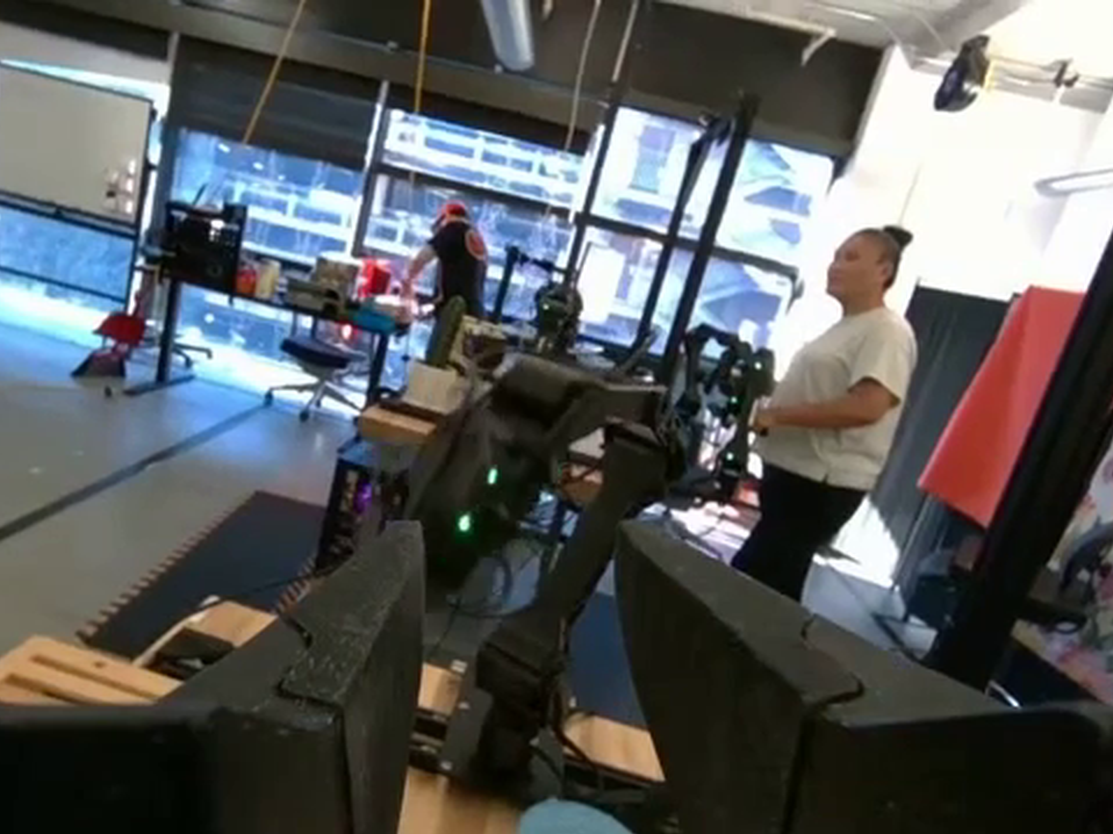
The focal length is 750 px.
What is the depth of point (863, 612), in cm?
379.8
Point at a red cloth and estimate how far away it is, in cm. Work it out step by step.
Pixel: (965, 477)
Endpoints: (953, 505), (1044, 289)
Size in the image = √((1044 − 953)² + (505 − 289)²) = 234 px
Real size ≈ 105.9 cm
Distance = focal length × real size / size in the image = 750 × 105.9 / 234 = 339.4 cm
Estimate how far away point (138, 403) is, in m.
4.416
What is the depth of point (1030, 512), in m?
0.607
